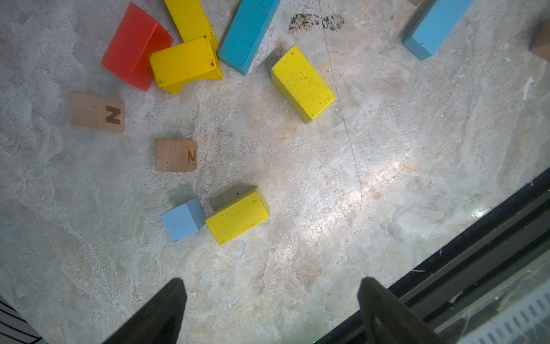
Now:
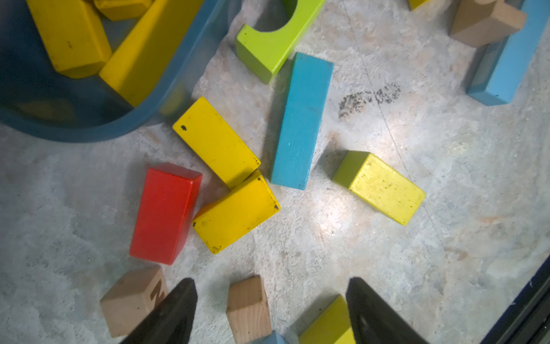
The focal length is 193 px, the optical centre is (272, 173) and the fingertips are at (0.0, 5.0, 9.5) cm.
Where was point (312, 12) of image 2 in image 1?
out of view
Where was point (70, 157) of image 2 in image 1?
out of view
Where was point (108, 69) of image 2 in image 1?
out of view
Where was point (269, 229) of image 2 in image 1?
[212, 104]
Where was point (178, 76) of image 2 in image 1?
out of view
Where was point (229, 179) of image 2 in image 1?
[187, 41]
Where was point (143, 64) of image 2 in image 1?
out of view
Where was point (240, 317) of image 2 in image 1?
[163, 145]
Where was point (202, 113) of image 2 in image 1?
out of view
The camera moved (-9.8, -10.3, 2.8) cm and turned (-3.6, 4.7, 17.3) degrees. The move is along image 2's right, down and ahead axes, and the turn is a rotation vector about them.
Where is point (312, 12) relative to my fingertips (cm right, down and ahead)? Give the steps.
In image 1: out of view, so can't triangulate
Depth ≈ 11.7 cm
Right of the camera ≈ 2.5 cm
Down from the camera ≈ -9.2 cm
From the fingertips = (right, down, depth) - fingertips = (2.5, -9.2, 11.7) - (0.0, 5.0, 9.5) = (2.5, -14.2, 2.2) cm
Would the fingertips close on that exact spot? no
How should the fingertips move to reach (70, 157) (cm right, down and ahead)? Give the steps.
In image 1: out of view, so can't triangulate
Depth ≈ 14.1 cm
Right of the camera = (x - centre x) * depth / focal length = (70 - 272) * 14.1 / 193 = -14.8 cm
Down from the camera = (y - centre y) * depth / focal length = (157 - 173) * 14.1 / 193 = -1.2 cm
From the fingertips = (right, down, depth) - fingertips = (-14.8, -1.2, 14.1) - (0.0, 5.0, 9.5) = (-14.8, -6.2, 4.6) cm
Would the fingertips close on that exact spot? no
